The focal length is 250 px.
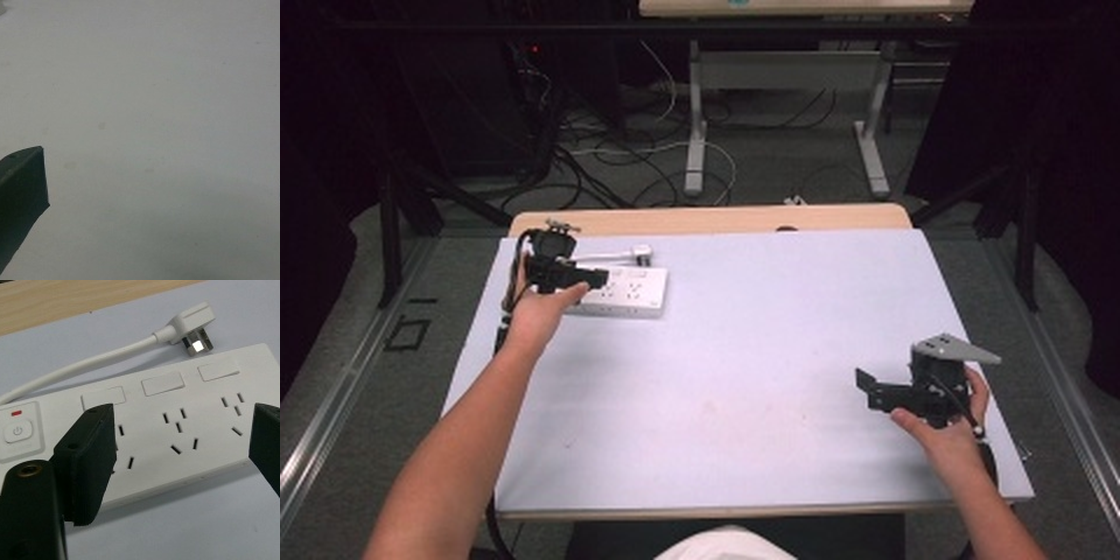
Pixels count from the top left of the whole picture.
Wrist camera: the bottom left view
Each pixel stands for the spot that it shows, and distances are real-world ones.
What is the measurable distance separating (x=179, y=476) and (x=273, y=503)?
0.074 meters

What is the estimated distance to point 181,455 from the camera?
0.163m

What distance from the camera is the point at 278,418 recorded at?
85 mm

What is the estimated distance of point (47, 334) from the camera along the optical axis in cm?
24.1

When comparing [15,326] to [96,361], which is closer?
[96,361]

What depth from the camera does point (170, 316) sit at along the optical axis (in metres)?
0.242

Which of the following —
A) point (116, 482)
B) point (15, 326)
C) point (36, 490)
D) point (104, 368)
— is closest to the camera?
point (36, 490)

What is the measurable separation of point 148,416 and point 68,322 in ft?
0.445

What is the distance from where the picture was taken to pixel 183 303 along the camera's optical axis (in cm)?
24.9

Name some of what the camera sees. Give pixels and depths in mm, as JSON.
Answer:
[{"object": "switch", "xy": [18, 433], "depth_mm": 173}, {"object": "plug", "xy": [194, 329], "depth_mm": 198}, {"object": "white power strip", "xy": [153, 432], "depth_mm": 170}]

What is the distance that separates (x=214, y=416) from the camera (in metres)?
0.172

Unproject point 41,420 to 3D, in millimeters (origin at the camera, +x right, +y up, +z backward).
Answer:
(-66, 0, -178)

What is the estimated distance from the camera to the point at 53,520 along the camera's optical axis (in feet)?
0.189

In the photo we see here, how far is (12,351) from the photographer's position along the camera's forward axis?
0.770 ft

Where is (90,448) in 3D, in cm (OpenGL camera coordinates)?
(-1.5, -0.9, -8.1)

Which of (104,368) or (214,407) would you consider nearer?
(214,407)

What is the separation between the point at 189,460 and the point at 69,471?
0.334 ft

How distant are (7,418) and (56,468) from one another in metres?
0.121
